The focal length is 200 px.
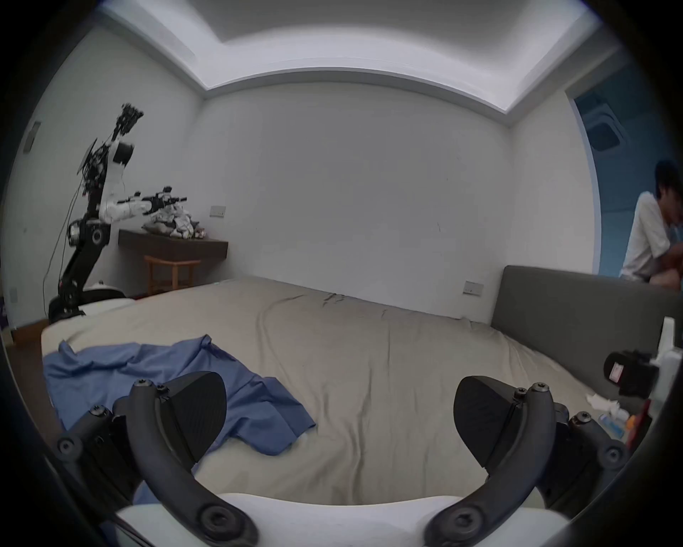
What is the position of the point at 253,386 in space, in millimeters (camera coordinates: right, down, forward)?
(-191, 241, 369)

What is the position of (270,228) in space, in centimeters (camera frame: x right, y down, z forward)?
(-54.2, -35.0, 145.5)

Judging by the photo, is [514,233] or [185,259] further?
[514,233]

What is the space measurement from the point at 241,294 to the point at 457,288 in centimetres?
145.4

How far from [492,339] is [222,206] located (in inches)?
87.57

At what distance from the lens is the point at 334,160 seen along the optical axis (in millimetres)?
1356

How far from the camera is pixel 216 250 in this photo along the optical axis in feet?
4.510

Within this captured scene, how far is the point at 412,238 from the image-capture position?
4.472 ft

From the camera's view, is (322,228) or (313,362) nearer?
(313,362)

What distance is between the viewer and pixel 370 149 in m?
1.322

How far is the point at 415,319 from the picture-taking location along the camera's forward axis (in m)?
1.194

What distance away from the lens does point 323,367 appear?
1.756ft

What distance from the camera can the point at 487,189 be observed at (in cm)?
125.3

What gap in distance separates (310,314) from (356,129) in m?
1.391

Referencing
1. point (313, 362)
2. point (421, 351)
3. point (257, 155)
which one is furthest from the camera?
point (257, 155)

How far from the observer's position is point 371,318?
41.52 inches

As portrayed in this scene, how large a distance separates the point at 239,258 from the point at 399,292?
1266 millimetres

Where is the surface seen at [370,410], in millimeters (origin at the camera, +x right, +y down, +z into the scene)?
(63, 303, 387)

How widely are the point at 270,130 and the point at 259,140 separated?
12.0 cm

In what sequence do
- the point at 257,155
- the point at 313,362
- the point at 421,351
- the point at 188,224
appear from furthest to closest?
the point at 257,155, the point at 188,224, the point at 421,351, the point at 313,362

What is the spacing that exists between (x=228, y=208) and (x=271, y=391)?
1.589 m

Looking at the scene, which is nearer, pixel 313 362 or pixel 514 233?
pixel 313 362

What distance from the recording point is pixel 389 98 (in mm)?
1251
